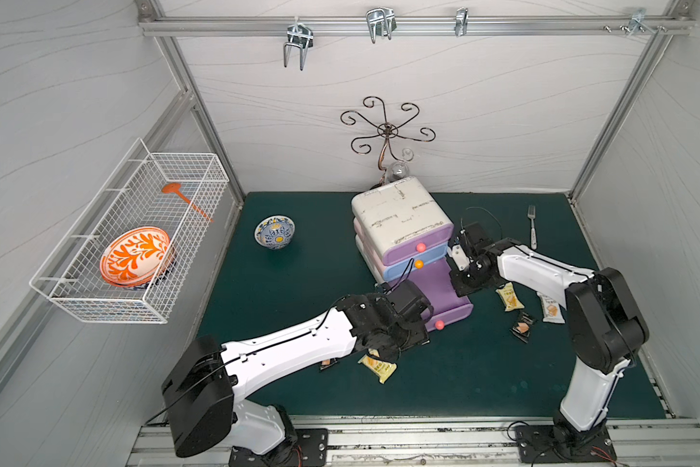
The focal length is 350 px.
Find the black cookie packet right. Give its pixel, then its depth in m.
(521, 329), 0.909 m
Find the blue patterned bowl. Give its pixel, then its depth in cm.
(274, 232), 110.3 cm
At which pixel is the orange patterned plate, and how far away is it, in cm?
(139, 255), 65.2 cm
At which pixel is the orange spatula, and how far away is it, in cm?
(173, 187), 79.4 cm
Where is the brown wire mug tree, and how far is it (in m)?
(390, 134), 0.943 m
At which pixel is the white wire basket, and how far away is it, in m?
(144, 228), 0.640 m
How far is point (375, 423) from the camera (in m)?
0.80
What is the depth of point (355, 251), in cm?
106.6
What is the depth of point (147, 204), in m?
0.75
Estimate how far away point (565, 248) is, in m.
1.10
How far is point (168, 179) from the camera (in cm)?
81.4
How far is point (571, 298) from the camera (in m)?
0.51
